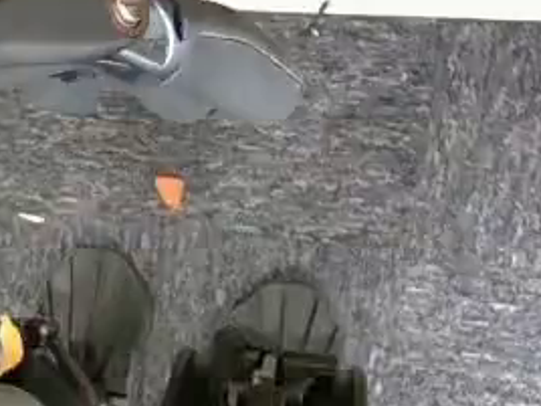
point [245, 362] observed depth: 38.0 centimetres.
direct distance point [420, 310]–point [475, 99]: 18.2 centimetres.
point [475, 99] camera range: 78.3 centimetres.
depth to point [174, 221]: 80.0 centimetres.
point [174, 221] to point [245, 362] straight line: 43.1 centimetres.
